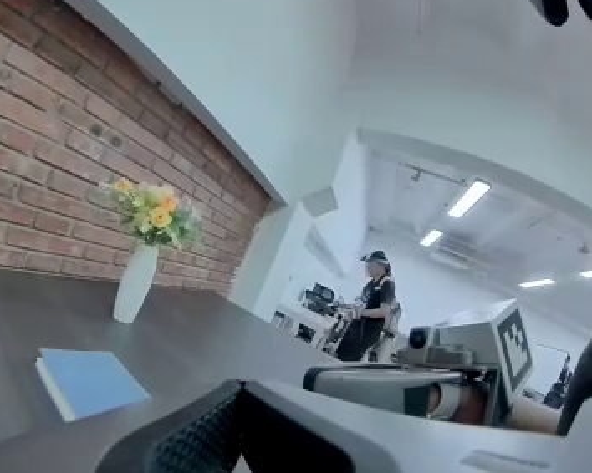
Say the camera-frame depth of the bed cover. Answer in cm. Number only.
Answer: bed cover not visible
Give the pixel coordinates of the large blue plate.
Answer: not in frame
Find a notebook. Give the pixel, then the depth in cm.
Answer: [92, 381], 25.2 centimeters
